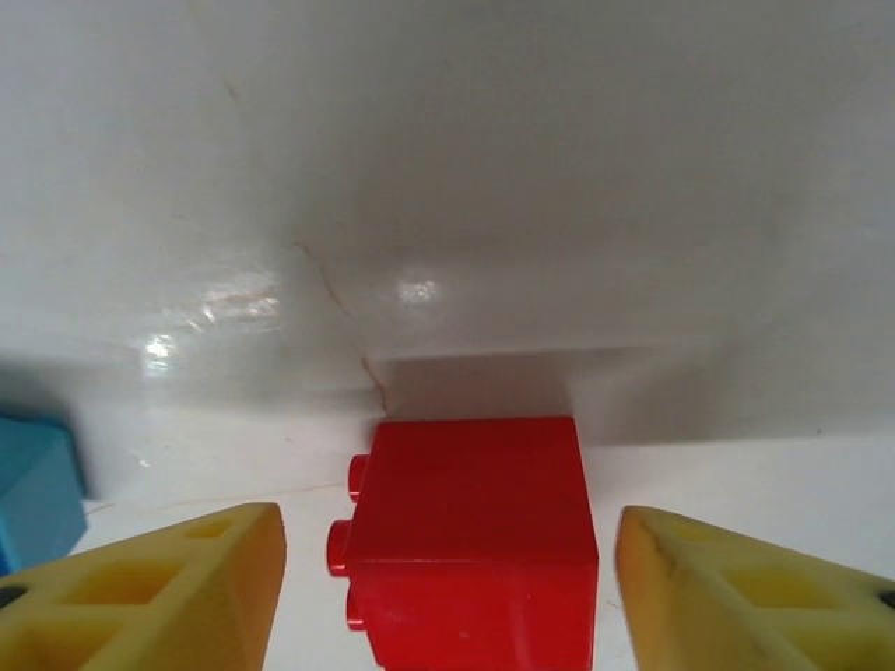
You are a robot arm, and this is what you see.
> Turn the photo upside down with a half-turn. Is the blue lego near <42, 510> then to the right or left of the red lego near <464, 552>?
right
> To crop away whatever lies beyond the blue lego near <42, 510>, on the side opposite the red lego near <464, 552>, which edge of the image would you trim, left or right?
left
